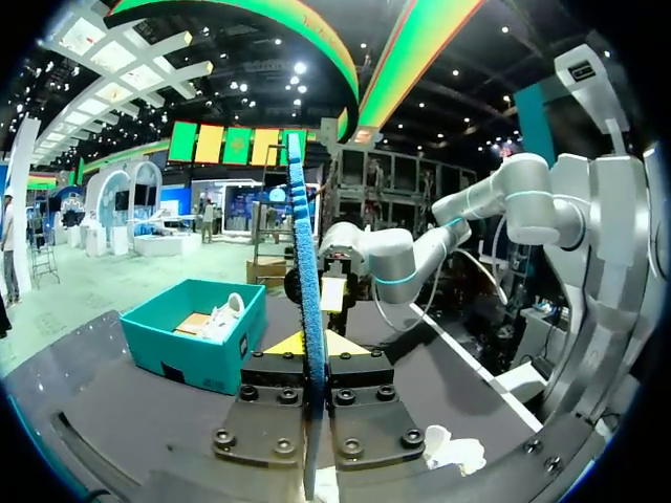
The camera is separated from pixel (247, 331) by 505 millimeters.
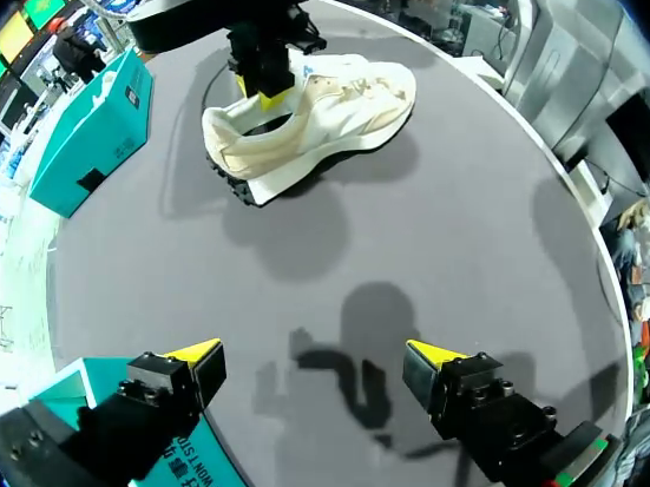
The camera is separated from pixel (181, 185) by 317 millimeters.
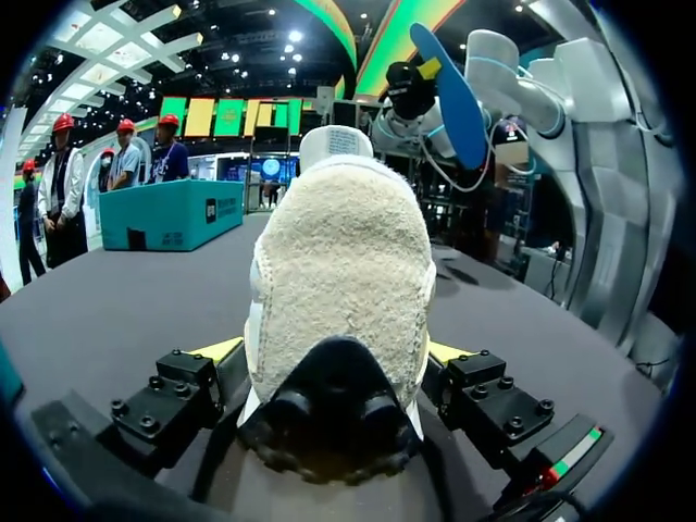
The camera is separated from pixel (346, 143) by 170 millimeters.
